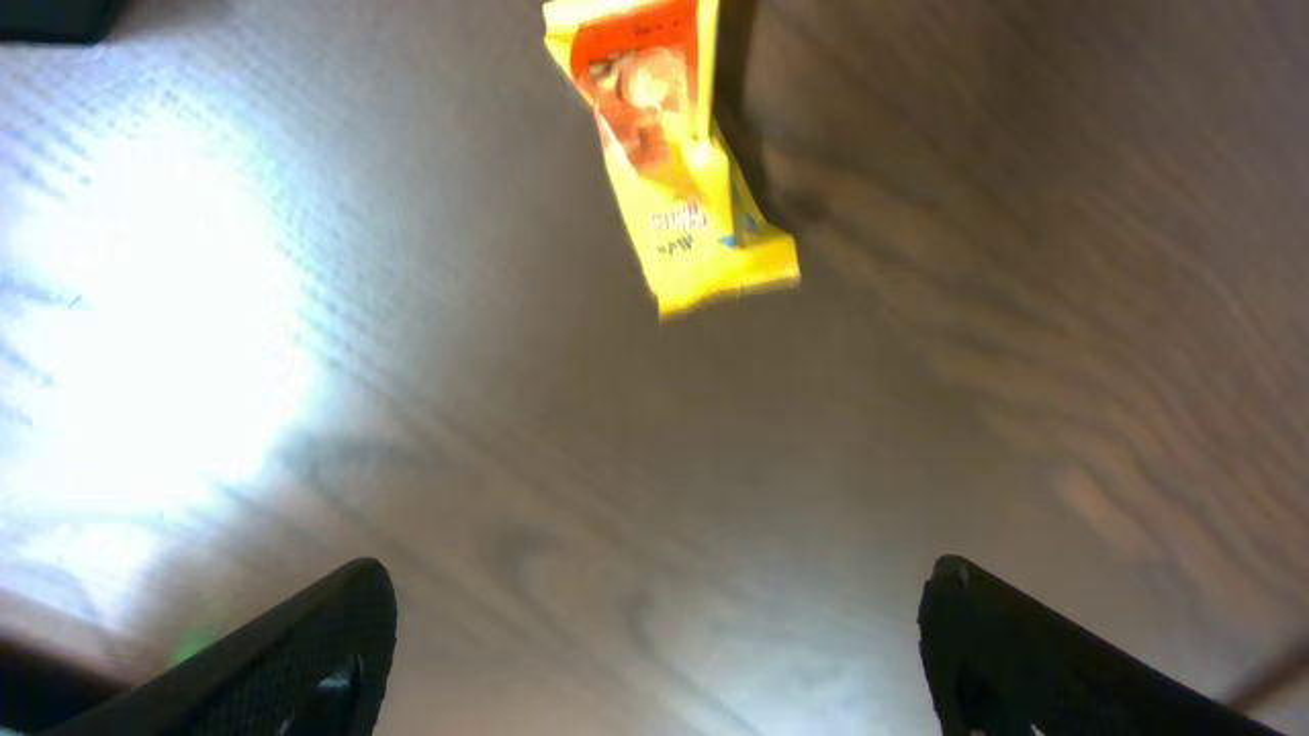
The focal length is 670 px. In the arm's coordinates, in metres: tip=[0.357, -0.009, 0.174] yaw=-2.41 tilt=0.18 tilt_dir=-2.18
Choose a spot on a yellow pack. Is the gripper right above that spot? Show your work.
Yellow pack: pixel (628, 48)
Where the gripper would land: (567, 274)
Error right in the image ≈ 0.020 m
Error up in the image ≈ 0.083 m
Image right, in the arm's axes = (cos(yaw), sin(yaw)) = (cos(-2.41), sin(-2.41)) = (-0.744, -0.668)
Image up, in the arm's axes = (-sin(yaw), cos(yaw)) = (0.668, -0.744)
Move = error right × image right + error up × image up = 0.020 × (-0.744, -0.668) + 0.083 × (0.668, -0.744) = (0.041, -0.075) m
Target = tip + move = (0.357, -0.009) + (0.041, -0.075) = (0.398, -0.084) m
Length of the move = √(0.041² + (-0.075)²) = 0.085 m
Lined up (within 0.02 m)? 0.085 ≥ 0.02, so no
